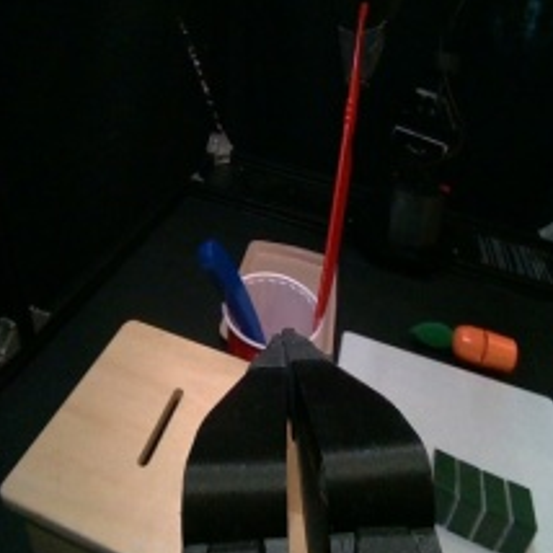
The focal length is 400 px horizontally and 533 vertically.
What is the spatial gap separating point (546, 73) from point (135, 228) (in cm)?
82.5

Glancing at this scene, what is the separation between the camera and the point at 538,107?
0.817 m

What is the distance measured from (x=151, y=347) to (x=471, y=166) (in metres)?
0.792

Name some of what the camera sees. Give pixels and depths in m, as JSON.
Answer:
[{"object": "wooden box", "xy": [135, 450], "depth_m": 0.296}]

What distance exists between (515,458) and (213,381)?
37.3 centimetres

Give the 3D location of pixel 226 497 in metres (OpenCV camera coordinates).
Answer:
(-0.009, 0.030, 0.070)

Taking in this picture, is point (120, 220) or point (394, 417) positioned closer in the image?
point (394, 417)

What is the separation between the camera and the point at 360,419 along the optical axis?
0.278ft

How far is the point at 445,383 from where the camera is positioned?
54.9 cm

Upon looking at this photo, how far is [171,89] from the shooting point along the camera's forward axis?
0.761 m

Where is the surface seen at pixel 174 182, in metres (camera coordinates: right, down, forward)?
(-0.212, -0.146, 0.825)

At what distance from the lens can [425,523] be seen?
2.77 inches

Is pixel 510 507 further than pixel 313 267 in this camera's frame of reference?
No

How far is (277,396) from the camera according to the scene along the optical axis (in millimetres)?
97

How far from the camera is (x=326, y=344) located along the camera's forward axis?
1.849 feet

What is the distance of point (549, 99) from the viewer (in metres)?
0.808

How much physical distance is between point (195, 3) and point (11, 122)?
0.444 meters
